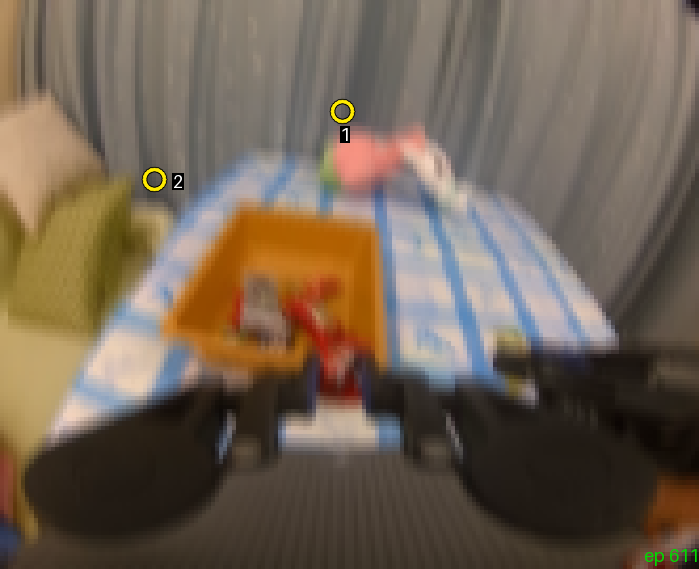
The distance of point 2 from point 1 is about 27.5 inches.
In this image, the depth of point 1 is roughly 33.8 inches.
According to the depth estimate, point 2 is 39.3 inches from the camera.
